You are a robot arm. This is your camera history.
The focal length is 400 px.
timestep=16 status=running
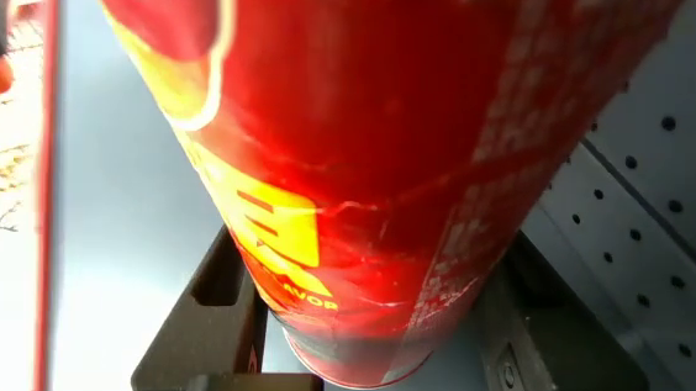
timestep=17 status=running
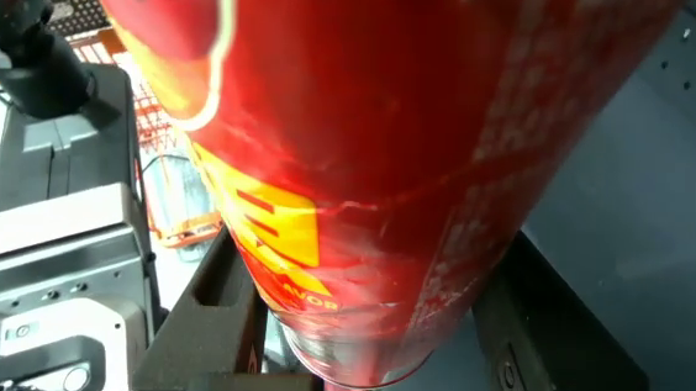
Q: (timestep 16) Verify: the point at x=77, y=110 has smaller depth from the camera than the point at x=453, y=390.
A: No
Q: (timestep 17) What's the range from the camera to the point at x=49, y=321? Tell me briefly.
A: I'd estimate 354mm.
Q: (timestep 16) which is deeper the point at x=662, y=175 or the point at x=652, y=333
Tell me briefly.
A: That would be the point at x=652, y=333.
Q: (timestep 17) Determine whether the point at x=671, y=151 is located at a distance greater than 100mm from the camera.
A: Yes
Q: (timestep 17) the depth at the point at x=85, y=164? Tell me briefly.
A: 434mm or so.
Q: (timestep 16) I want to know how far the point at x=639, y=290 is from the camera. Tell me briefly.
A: It's 199mm away.
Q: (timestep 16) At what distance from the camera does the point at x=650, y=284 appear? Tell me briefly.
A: I'd say 191mm.
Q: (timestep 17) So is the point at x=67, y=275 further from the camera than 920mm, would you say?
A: No
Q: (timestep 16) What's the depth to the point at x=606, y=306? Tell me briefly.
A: 219mm or so.
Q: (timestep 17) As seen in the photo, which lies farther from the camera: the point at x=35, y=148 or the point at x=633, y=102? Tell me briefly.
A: The point at x=35, y=148 is further.
